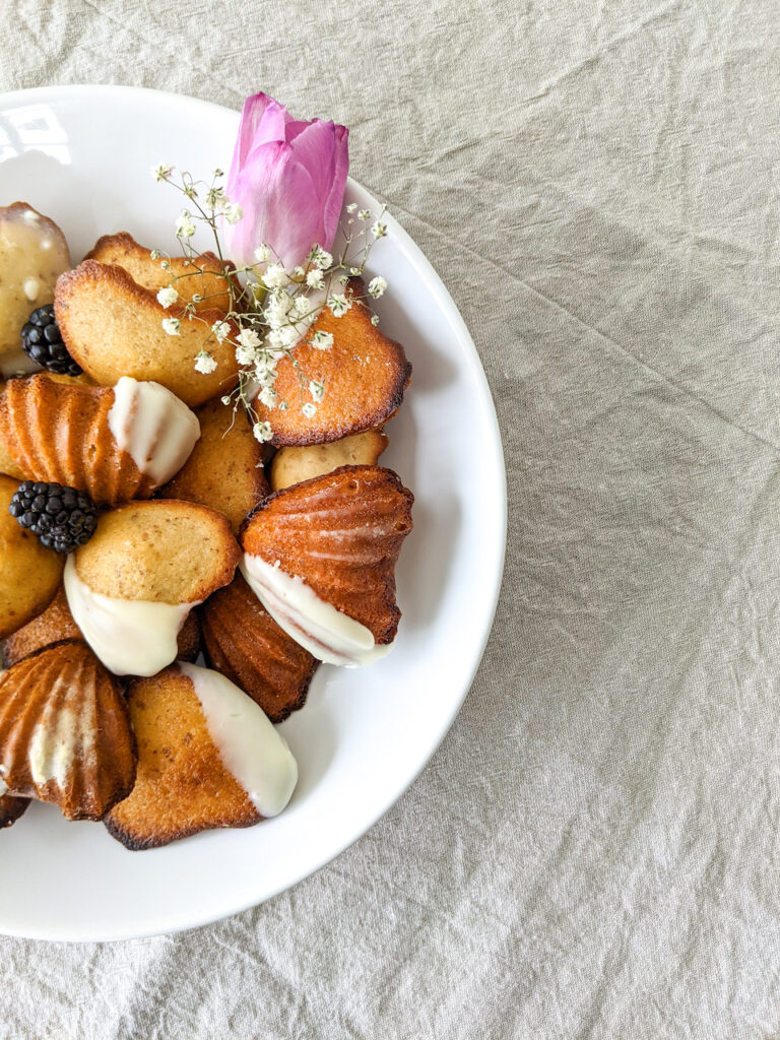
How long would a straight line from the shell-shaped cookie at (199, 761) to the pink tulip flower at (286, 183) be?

186 millimeters

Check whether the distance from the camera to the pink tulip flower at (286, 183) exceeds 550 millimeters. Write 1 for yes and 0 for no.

0

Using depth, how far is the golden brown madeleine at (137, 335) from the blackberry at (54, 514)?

62 millimeters

